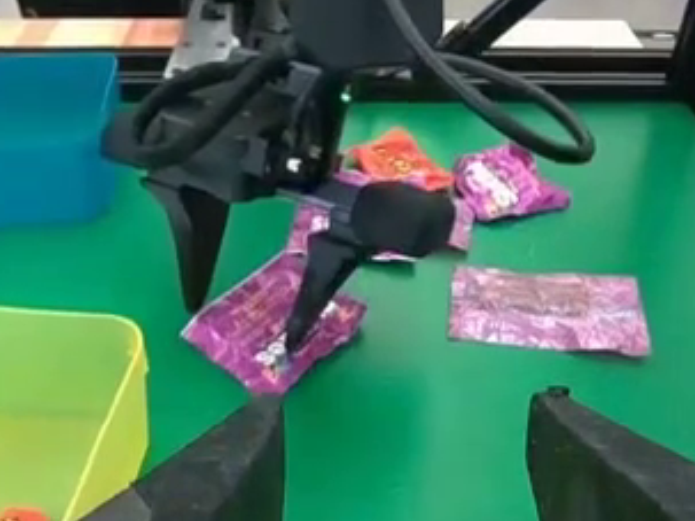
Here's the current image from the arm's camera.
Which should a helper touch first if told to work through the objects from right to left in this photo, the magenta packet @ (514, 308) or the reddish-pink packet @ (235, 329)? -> the magenta packet
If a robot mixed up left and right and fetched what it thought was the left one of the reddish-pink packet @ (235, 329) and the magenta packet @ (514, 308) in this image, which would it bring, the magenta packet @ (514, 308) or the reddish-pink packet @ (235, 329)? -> the magenta packet
